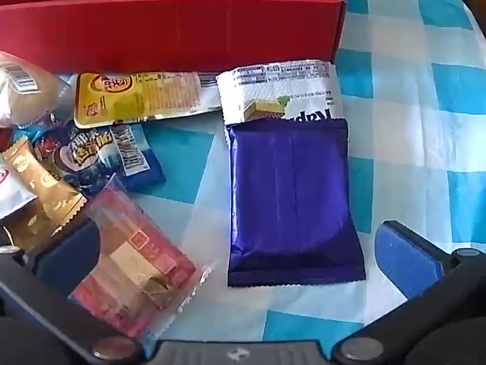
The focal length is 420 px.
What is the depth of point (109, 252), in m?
0.206
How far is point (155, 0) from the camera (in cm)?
27.1
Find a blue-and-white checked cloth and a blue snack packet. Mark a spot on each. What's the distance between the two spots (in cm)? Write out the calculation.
Blue-and-white checked cloth: at (442, 160), depth ~ 27.1 cm
Blue snack packet: at (291, 223), depth ~ 22.8 cm
Gap in the image plane ~ 11.8 cm
Depth gap = 27.1 - 22.8 = 4.3 cm
Total distance = sqrt(gap in the image plane**2 + depth gap**2) = sqrt(11.8**2 + 4.3**2) = 12.6 cm
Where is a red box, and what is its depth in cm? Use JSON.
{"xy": [68, 17], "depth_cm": 27.8}
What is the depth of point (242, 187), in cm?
23.9
